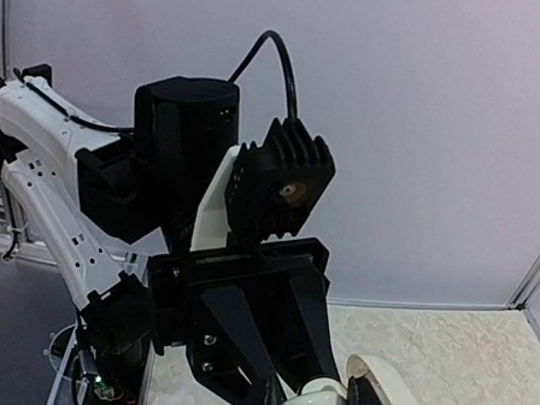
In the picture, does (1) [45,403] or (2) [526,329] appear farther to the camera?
(2) [526,329]

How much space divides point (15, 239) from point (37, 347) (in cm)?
23.2

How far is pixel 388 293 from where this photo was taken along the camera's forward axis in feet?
2.47

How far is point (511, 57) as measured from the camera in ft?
1.66

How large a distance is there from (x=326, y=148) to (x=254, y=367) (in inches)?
3.77

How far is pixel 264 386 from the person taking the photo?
0.290 feet

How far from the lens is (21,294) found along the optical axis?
568mm

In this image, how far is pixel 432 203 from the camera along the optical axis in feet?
2.11

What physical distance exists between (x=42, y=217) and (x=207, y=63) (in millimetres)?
283

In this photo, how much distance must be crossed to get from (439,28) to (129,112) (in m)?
0.44

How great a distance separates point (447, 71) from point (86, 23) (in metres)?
0.50

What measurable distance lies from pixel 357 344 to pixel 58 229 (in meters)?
0.47

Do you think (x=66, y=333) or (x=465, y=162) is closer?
(x=66, y=333)

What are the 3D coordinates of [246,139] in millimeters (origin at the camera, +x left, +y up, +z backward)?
(34, 89, -579)

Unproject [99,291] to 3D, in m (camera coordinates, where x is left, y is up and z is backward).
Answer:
(0.191, -0.099, -0.426)

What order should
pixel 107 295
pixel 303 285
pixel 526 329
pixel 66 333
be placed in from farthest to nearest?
pixel 526 329, pixel 66 333, pixel 107 295, pixel 303 285

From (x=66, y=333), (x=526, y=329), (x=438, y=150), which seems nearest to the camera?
(x=66, y=333)

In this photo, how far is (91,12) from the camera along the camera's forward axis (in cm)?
47.1

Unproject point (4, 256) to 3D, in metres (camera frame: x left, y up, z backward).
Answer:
(0.467, -0.097, -0.617)

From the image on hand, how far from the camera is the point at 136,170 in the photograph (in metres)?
0.29

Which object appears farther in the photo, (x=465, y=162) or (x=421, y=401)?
(x=465, y=162)

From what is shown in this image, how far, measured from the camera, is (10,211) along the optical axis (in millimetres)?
623

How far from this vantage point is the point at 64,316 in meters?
0.56
